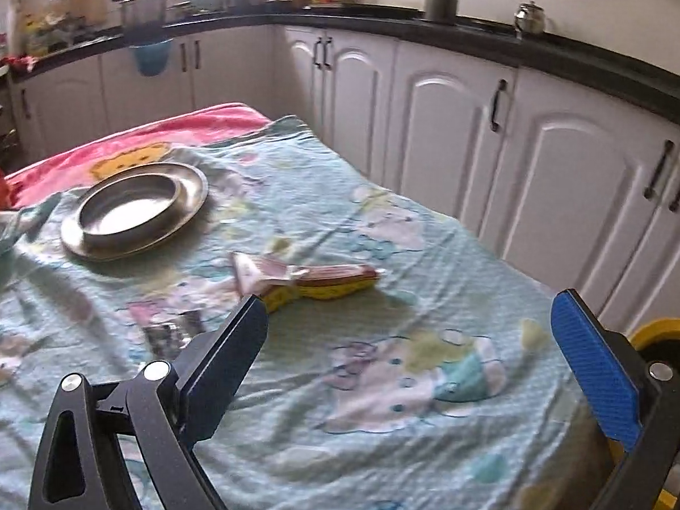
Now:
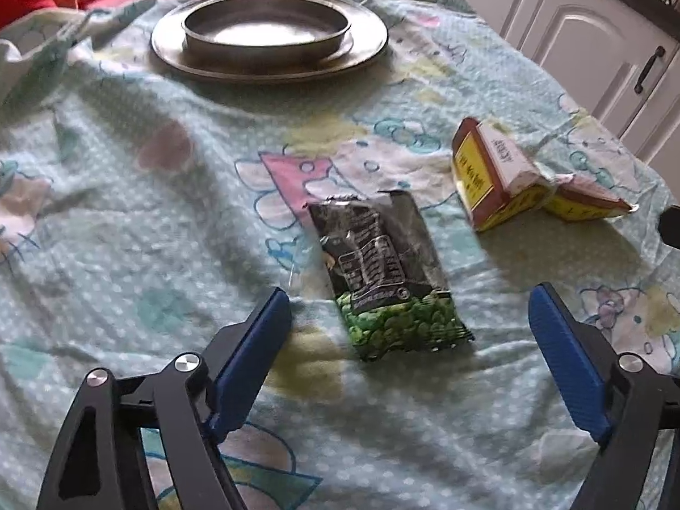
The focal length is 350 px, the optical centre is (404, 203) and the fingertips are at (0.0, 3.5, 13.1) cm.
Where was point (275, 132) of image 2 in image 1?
[135, 288]
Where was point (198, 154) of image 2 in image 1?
[94, 310]
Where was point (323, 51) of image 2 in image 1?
[160, 221]
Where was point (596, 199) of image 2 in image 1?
[337, 279]
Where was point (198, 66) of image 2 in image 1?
[90, 252]
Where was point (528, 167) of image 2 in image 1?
[261, 276]
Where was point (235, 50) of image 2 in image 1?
[109, 237]
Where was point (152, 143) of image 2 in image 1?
[73, 307]
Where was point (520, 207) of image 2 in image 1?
[279, 302]
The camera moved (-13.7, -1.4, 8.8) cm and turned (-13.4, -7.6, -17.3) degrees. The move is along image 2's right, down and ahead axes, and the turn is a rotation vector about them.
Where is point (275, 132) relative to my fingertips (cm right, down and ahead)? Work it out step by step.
Same point in image 1: (135, 288)
Lens distortion: too large to triangulate
Estimated depth ≈ 17.9 cm
Right of the camera ≈ -7.1 cm
Down from the camera ≈ -3.9 cm
From the fingertips = (right, down, depth) - fingertips = (-7.1, -3.9, 17.9) - (0.0, 3.5, 13.1) = (-7.1, -7.4, 4.8) cm
Would closing now pinch that exact spot? no
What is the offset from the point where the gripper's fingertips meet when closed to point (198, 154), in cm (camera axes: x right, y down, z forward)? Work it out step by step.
Same point in image 1: (94, 310)
Lens distortion: too large to triangulate
Estimated depth ≈ 14.1 cm
Right of the camera ≈ -9.6 cm
Down from the camera ≈ -2.3 cm
From the fingertips = (right, down, depth) - fingertips = (-9.6, -2.3, 14.1) - (0.0, 3.5, 13.1) = (-9.6, -5.8, 1.0) cm
Would closing now pinch that exact spot? no
